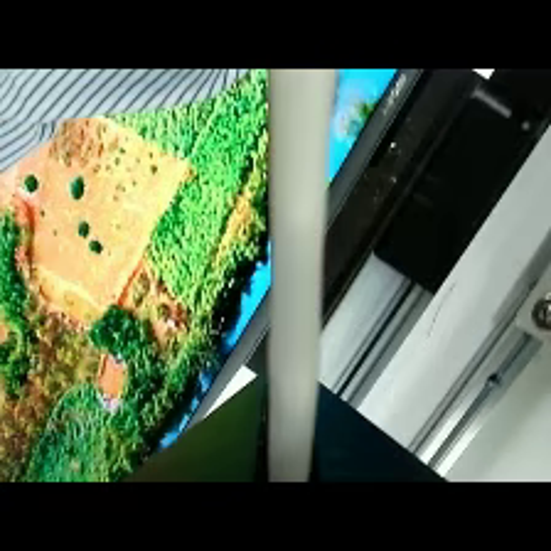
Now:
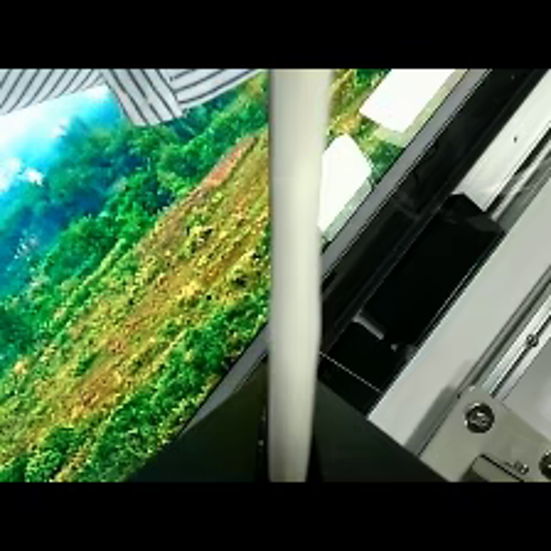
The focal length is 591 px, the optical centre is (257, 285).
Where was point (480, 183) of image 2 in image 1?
out of view
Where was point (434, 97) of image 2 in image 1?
out of view
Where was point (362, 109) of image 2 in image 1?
out of view
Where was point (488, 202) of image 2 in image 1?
out of view
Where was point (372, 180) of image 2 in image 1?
out of view
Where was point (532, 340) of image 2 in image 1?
out of view
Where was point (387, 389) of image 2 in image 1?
[521, 171]
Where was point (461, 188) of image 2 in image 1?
out of view
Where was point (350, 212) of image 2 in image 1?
out of view
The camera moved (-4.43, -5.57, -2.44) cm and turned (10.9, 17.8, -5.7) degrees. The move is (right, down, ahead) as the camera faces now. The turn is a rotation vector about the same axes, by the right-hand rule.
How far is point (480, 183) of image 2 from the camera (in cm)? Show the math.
In image 1: out of view, so can't triangulate
Estimated depth ≈ 42.6 cm
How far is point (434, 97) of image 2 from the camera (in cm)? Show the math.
In image 1: out of view, so can't triangulate
Estimated depth ≈ 41.8 cm
